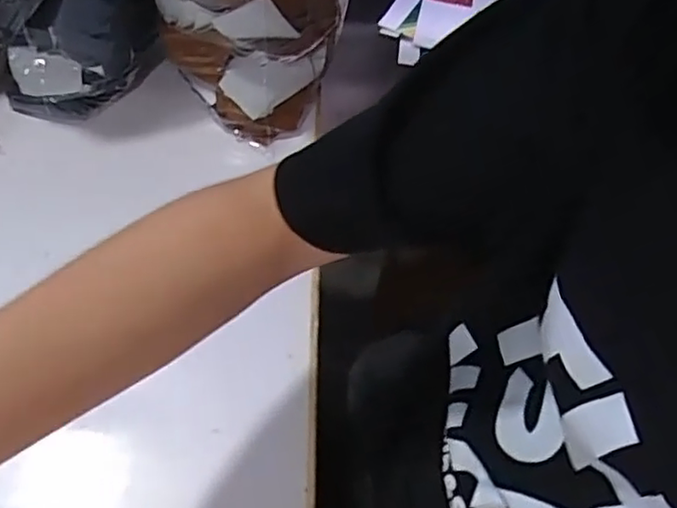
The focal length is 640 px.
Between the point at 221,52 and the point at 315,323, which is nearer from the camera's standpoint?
the point at 315,323

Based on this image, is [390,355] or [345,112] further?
[345,112]

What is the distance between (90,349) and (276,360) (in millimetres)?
214

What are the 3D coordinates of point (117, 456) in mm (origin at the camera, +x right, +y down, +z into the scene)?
(-148, 133, 425)

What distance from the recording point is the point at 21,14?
1.661 ft

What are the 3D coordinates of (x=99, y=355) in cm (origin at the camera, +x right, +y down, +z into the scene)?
(-10.7, 4.5, 27.8)

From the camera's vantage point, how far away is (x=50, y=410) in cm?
26.7

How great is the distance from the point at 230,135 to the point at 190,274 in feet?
1.08

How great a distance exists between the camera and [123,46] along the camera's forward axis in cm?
57.2

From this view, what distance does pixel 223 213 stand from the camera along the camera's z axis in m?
0.31

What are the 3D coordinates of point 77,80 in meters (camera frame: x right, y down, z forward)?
(-0.251, -0.165, 0.568)

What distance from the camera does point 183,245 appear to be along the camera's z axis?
0.982ft

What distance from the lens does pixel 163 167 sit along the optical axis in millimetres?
597

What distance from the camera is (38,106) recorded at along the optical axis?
584 millimetres

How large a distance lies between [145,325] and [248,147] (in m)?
0.34

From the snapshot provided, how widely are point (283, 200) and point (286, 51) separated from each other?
0.953 ft

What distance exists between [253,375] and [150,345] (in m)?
0.18

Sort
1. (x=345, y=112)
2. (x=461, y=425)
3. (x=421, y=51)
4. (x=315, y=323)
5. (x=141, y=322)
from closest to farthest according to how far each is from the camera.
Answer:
(x=141, y=322) → (x=461, y=425) → (x=315, y=323) → (x=421, y=51) → (x=345, y=112)

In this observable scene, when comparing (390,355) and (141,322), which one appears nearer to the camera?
(141,322)

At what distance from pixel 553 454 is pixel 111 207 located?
427mm

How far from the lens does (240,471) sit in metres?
0.44

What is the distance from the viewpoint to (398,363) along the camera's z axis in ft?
1.74

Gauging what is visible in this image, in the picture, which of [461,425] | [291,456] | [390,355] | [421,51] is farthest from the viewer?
[421,51]
